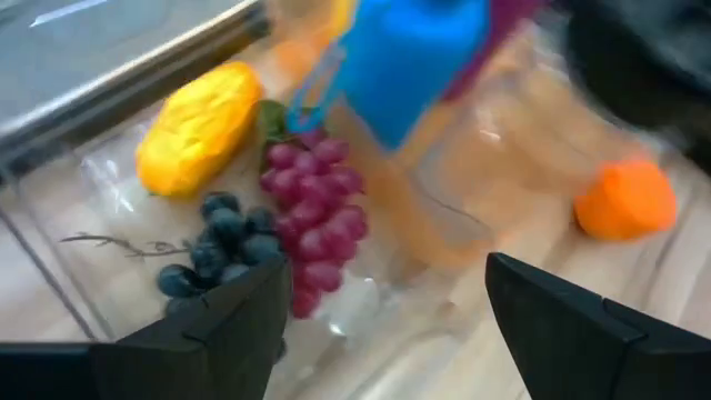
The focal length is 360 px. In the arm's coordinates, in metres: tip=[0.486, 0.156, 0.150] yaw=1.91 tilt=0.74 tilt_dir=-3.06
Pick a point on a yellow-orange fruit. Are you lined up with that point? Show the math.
Yellow-orange fruit: at (201, 125)
Going straight down, the gripper lands at: (323, 308)
Gap right in the picture ≈ -0.088 m
Gap up in the picture ≈ 0.107 m
Picture right, in the arm's axes = (cos(yaw), sin(yaw)) = (cos(1.91), sin(1.91)) = (-0.333, 0.943)
Picture up, in the arm's axes = (-sin(yaw), cos(yaw)) = (-0.943, -0.333)
Move = gap right × picture right + gap up × picture up = -0.088 × (-0.333, 0.943) + 0.107 × (-0.943, -0.333) = (-0.072, -0.119) m
Target = tip + move = (0.486, 0.156) + (-0.072, -0.119) = (0.414, 0.037) m
Distance to move = √((-0.072)² + (-0.119)²) = 0.139 m
Lined up (within 0.02 m)? 0.139 ≥ 0.02, so no
